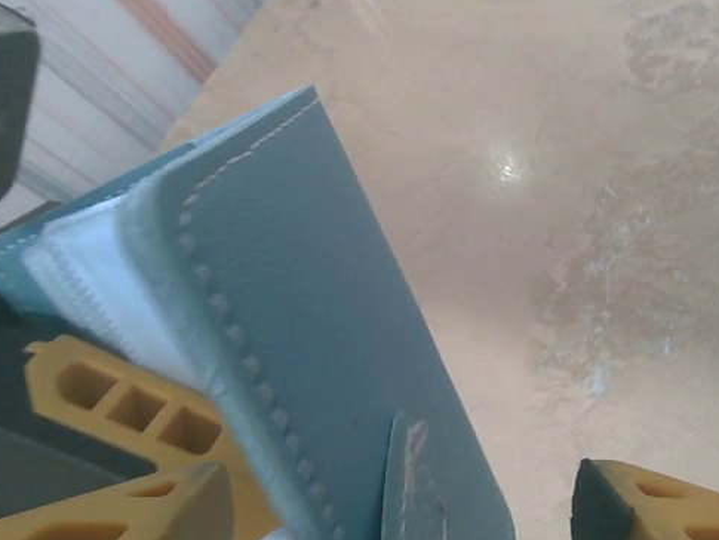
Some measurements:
the wallet @ x=317, y=356 depth - 4 inches.
depth to the spot at x=670, y=524 - 3 inches.
farther target (the spot at x=103, y=338, the spot at x=500, y=171) - The spot at x=500, y=171.
range to the spot at x=636, y=101 - 15 inches.
3D distance between the spot at x=500, y=171 and the wallet @ x=317, y=356 - 14 inches.
range to the spot at x=435, y=238 - 17 inches.
